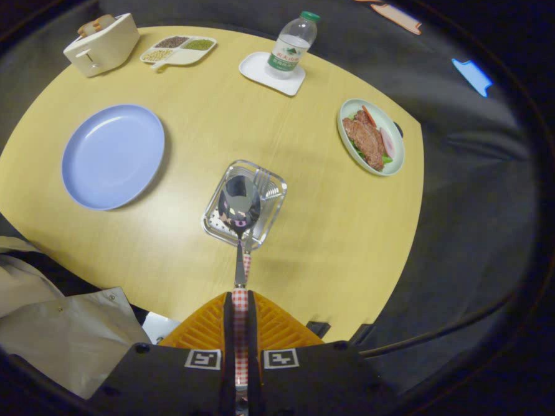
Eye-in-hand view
Between the spoon at (239, 208) and the blue plate at (113, 156), the one that lies farther from the camera is the blue plate.
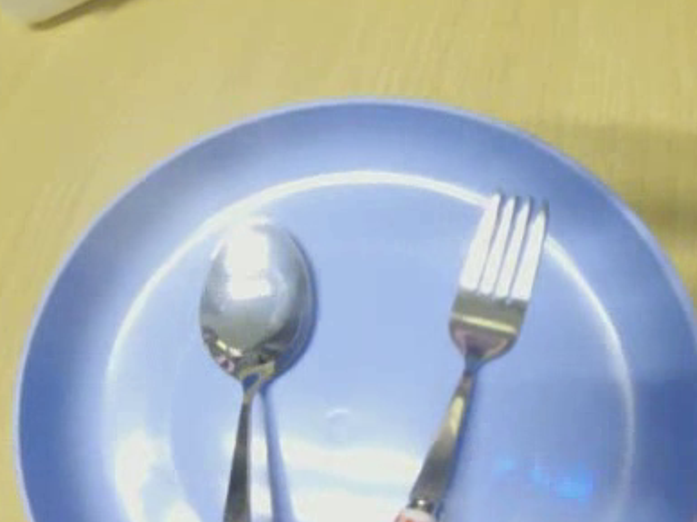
Between the spot at (8, 337) and the spot at (103, 476), the one that lies farther from the camera is the spot at (8, 337).
